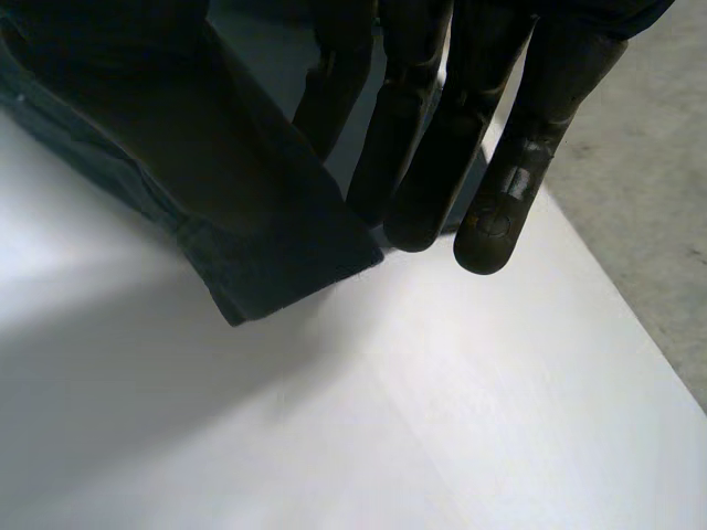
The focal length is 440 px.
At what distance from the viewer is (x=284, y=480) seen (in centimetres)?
18.2

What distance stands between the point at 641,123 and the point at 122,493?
69.9cm

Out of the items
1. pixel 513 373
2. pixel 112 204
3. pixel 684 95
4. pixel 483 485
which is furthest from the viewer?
pixel 684 95

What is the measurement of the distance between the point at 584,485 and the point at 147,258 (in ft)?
1.13

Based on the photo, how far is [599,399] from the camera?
412mm

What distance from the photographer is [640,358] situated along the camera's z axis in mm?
556

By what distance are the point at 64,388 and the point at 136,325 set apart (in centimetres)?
3.4

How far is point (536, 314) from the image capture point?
41.2 centimetres

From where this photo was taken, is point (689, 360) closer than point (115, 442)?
No

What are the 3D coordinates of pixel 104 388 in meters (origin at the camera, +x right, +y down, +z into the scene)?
(-0.090, 0.047, 0.159)

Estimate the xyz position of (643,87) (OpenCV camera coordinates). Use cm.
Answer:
(39.2, -23.2, 57.5)

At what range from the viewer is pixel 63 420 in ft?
0.48

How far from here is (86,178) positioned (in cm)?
19.4

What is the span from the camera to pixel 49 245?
17.1cm

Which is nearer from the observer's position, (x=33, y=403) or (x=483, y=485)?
(x=33, y=403)

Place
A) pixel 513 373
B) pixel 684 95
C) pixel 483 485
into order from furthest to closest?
pixel 684 95 > pixel 513 373 > pixel 483 485

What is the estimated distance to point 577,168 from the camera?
0.65 metres

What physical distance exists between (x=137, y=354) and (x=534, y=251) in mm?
442

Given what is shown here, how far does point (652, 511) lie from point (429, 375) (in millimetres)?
277

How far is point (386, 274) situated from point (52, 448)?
0.20 metres

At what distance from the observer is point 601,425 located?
1.279ft

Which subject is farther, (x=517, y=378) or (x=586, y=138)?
(x=586, y=138)

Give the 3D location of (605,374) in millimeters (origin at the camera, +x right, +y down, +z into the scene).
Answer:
(268, 119, 452)
